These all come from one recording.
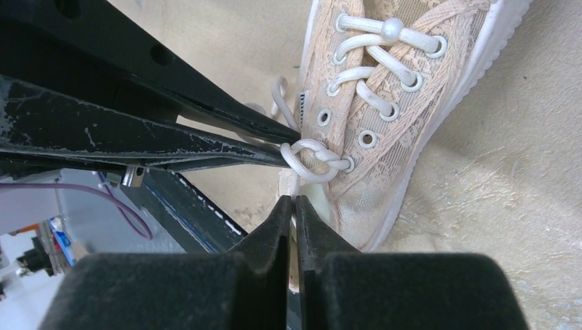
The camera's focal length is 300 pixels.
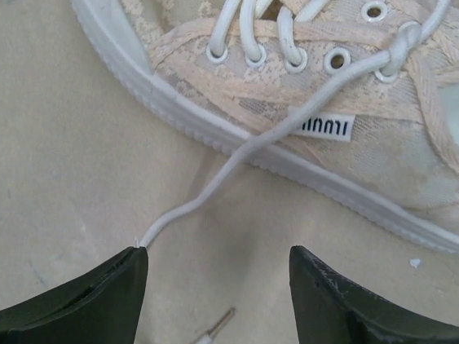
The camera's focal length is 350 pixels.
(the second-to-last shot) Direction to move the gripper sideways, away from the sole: left.
